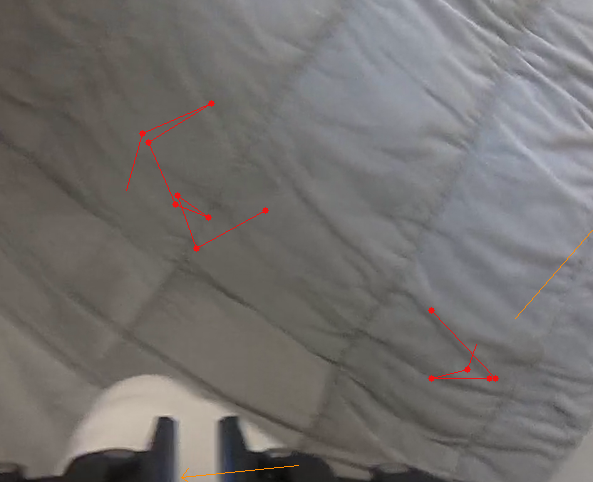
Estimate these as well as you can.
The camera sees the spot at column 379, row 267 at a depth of thirty-seven centimetres.
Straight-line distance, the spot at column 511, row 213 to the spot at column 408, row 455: nineteen centimetres.
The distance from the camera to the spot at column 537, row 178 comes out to thirty-nine centimetres.
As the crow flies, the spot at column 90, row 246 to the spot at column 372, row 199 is twenty centimetres.
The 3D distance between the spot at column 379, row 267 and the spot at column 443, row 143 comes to ten centimetres.
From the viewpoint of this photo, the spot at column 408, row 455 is thirty-six centimetres away.
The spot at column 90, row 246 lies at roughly thirty-four centimetres from the camera.
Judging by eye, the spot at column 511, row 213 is thirty-eight centimetres from the camera.
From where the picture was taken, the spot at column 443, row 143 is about thirty-eight centimetres away.
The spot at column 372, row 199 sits thirty-seven centimetres from the camera.
